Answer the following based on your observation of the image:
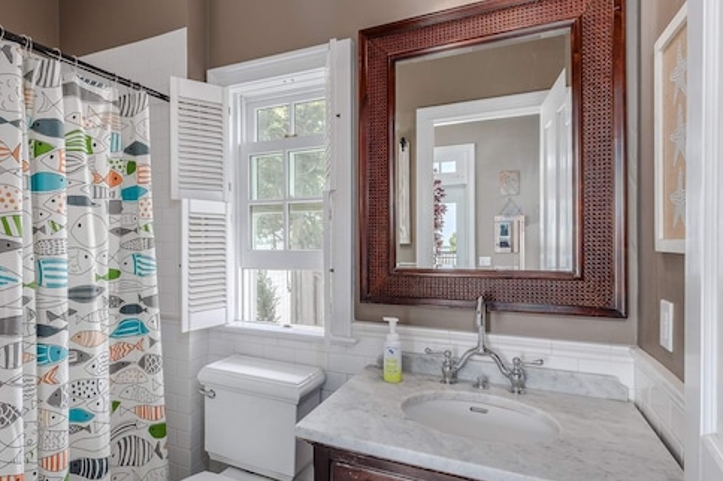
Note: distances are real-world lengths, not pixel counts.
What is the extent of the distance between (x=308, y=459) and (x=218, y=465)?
53 cm

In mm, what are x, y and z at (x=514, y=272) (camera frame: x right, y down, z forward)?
(498, 109, 1475)

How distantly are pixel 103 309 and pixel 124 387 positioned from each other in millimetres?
383

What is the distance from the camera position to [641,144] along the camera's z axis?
4.38 ft

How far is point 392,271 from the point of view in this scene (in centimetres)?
162

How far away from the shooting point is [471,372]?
149 centimetres

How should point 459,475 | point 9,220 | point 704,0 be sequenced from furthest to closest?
point 9,220 → point 459,475 → point 704,0

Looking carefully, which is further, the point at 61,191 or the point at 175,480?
the point at 175,480

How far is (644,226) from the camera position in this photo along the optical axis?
4.30 ft

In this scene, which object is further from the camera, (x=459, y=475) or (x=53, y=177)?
(x=53, y=177)

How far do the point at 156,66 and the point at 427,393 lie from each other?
1807 mm

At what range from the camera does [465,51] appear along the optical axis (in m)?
1.56

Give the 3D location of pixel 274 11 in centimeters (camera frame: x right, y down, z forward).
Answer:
(-38, -98, 184)

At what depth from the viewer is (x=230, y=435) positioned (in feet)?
5.26

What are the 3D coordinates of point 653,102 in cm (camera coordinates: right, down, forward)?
(77, -37, 125)

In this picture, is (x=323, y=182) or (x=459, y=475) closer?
(x=459, y=475)

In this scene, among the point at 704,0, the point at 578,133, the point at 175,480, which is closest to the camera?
the point at 704,0

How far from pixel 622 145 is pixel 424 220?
62cm

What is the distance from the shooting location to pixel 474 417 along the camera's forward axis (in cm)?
135

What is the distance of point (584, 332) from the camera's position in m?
1.41

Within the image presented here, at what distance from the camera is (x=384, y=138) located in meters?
1.63

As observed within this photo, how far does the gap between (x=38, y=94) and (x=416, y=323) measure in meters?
1.51

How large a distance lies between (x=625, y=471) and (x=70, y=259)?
1.68 meters
